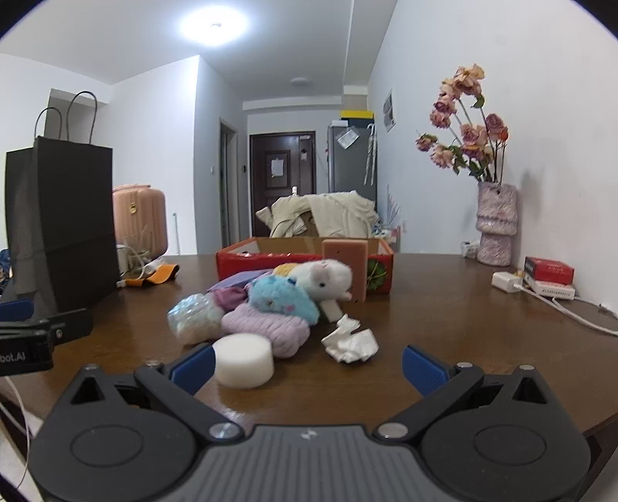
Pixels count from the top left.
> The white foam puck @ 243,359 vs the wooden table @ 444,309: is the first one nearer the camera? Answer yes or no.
Yes.
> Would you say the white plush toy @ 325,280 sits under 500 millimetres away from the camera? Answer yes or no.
Yes.
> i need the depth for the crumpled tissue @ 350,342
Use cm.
29.2 centimetres.
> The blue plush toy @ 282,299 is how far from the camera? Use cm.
32.2 centimetres.
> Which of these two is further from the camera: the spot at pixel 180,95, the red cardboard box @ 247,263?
The spot at pixel 180,95.
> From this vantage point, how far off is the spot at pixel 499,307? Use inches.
16.4 inches.
